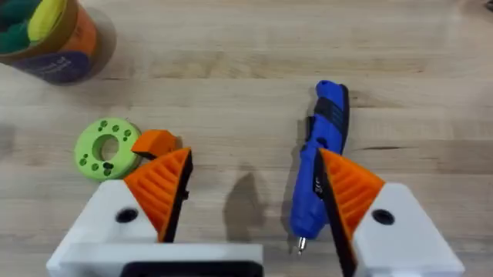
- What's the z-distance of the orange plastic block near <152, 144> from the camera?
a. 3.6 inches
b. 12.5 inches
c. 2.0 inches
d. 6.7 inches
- b.
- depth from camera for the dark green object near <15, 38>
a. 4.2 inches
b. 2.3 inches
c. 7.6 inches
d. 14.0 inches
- d.
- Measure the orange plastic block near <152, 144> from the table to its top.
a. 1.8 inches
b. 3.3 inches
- b.
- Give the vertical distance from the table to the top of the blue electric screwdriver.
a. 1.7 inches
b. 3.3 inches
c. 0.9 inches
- a.
